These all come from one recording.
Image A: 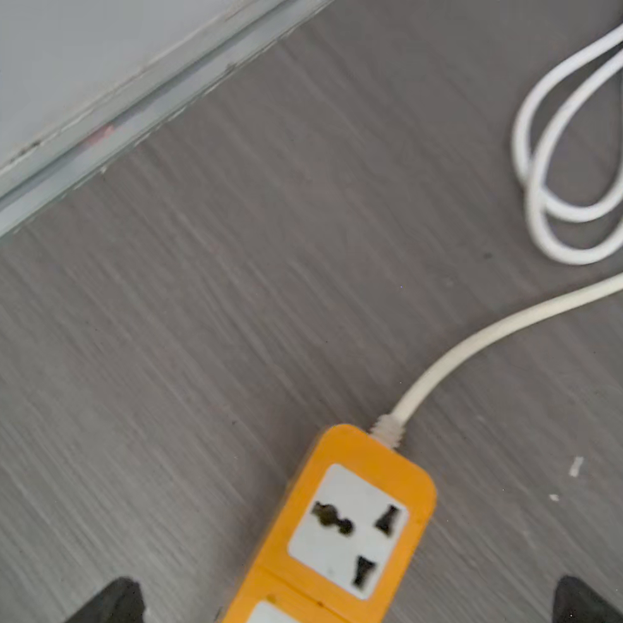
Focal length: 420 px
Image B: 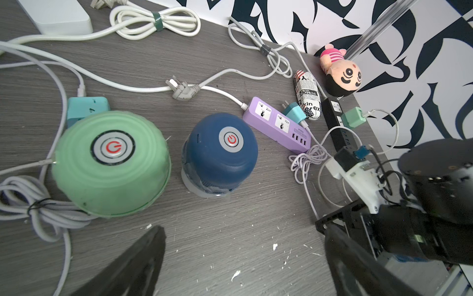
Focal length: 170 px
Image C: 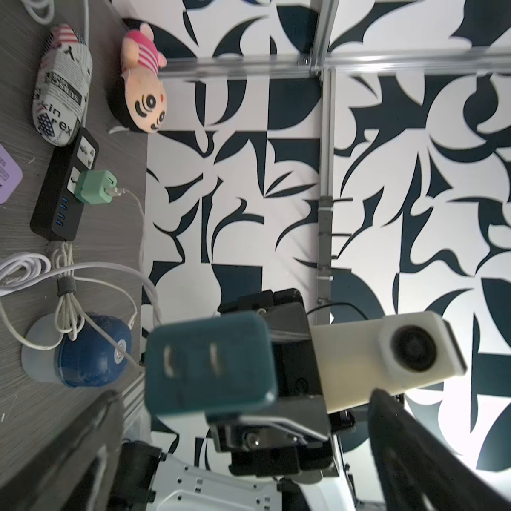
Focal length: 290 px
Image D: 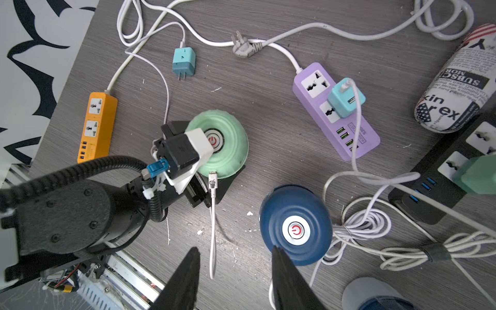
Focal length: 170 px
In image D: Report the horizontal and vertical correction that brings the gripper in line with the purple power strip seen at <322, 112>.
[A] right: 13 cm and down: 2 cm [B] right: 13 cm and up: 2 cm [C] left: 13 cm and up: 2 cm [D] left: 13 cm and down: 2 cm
[B]
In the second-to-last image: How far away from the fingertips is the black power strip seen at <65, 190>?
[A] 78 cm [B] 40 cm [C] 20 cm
[B]
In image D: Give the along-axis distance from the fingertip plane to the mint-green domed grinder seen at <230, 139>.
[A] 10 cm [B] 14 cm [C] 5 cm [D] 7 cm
[B]
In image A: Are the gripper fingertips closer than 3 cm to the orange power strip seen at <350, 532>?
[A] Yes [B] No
[B]
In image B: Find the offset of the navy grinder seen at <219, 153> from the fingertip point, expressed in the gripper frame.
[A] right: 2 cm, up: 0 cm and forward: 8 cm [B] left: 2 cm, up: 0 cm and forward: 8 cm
[B]
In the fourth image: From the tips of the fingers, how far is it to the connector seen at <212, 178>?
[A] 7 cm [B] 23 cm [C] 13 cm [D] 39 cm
[C]
